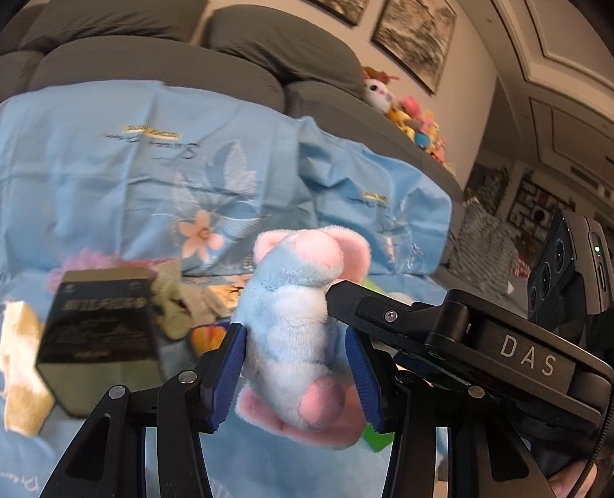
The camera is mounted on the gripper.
Is the blue flowered sheet @ x=137, y=181 more in the foreground than the blue-grey plush elephant @ x=301, y=270?
Answer: no
What distance separates the point at x=321, y=66 from the camera? Roughly is fine. Tell me briefly.
Answer: Roughly 651 millimeters from the viewpoint.
Give the depth of the olive cloth @ x=174, y=307 relative to the camera. Roughly is fine. Tell me briefly.
Answer: The camera is 258 millimeters from the olive cloth @ x=174, y=307.
Compare the depth of the black tin @ x=101, y=323 and the point at x=451, y=241. Which is farther? Tell me briefly.
Answer: The point at x=451, y=241, it's more distant.
Along the viewing direction, how far away is the point at x=392, y=239? Roughly is fine. Tell me briefly.
Answer: The point at x=392, y=239 sits about 724 millimeters away.
